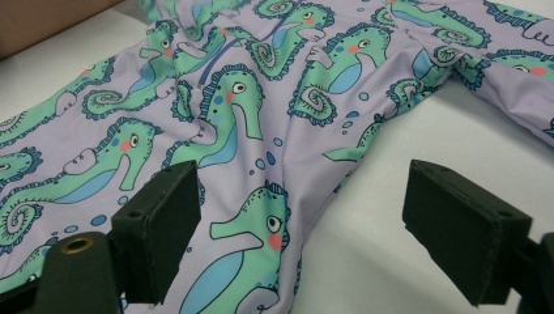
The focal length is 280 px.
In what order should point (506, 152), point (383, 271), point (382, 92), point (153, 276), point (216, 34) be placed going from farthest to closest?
point (216, 34) > point (382, 92) > point (506, 152) > point (383, 271) > point (153, 276)

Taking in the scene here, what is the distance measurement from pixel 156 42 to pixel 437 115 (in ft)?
0.729

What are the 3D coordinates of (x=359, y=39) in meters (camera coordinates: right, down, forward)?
(0.066, -0.093, 0.222)

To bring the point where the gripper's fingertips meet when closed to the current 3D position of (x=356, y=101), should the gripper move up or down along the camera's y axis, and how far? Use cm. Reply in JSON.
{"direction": "up", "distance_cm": 4.5}

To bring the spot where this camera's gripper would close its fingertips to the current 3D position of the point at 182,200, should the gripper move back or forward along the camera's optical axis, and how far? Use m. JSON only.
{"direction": "back", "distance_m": 0.027}

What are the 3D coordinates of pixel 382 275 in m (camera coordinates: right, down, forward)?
(0.046, 0.051, 0.123)

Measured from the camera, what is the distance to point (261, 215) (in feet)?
0.479

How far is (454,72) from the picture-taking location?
0.193 m

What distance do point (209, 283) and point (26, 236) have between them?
0.114m

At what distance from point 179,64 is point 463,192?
20.5cm

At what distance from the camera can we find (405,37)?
0.204m

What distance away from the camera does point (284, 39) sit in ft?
0.762

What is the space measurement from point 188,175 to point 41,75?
0.990 feet

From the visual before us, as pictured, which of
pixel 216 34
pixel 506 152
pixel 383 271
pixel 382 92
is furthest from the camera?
pixel 216 34

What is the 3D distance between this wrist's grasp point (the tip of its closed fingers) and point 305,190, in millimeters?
28

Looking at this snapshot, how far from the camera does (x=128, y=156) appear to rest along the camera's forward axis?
191 mm

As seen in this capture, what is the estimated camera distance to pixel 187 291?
13.1 cm

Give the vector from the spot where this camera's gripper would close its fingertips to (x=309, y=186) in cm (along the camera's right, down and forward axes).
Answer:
(0.7, 0.6, 2.8)

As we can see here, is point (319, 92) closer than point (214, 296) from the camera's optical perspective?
No

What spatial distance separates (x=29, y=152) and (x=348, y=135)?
23.0 centimetres

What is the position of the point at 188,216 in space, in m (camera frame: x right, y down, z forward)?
(-0.028, 0.019, 0.090)

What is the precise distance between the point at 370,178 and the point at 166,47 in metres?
0.193

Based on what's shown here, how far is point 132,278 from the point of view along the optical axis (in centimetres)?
6.7

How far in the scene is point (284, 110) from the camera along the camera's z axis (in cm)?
18.9

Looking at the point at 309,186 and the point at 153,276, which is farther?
the point at 309,186

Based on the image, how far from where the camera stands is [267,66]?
21.1 centimetres

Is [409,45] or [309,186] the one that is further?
[409,45]
